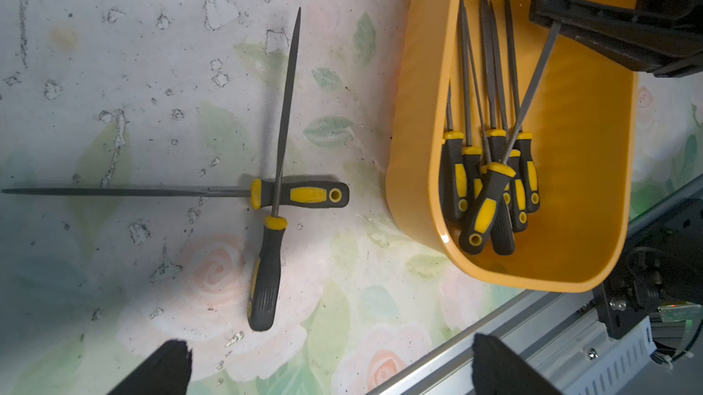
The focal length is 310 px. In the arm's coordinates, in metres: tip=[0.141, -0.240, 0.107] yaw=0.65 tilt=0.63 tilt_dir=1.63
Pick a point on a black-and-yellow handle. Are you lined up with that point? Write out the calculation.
Black-and-yellow handle: at (267, 266)
Going straight down, the gripper lands at: (277, 266)
Offset right in the image ≈ -0.005 m
Offset up in the image ≈ 0.000 m
Image right, in the arm's axes = (cos(yaw), sin(yaw)) = (cos(0.65), sin(0.65)) = (0.796, 0.605)
Image up, in the arm's axes = (-sin(yaw), cos(yaw)) = (-0.605, 0.796)
Move = offset right × image right + offset up × image up = -0.005 × (0.796, 0.605) + 0.000 × (-0.605, 0.796) = (-0.004, -0.003) m
Target = tip + move = (0.141, -0.240) + (-0.004, -0.003) = (0.137, -0.243) m
Length of the move = √((-0.004)² + (-0.003)²) = 0.005 m
Lined up (within 0.02 m)? 0.005 < 0.02, so yes
